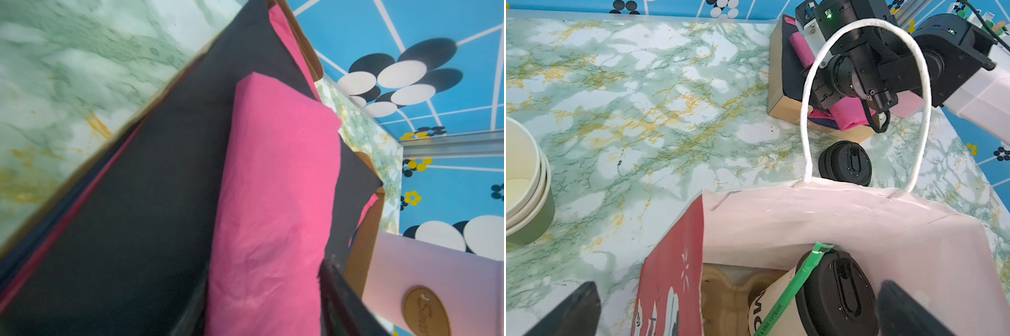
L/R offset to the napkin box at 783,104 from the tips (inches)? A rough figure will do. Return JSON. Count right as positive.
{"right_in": 3}
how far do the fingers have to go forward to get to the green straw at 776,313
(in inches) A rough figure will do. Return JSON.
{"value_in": 4}
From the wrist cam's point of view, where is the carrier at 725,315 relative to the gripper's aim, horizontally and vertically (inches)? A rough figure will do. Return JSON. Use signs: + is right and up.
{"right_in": 0, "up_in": -9}
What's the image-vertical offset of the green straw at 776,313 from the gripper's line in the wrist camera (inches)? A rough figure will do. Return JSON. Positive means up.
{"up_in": -6}
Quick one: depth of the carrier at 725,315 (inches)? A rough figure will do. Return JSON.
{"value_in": 12}
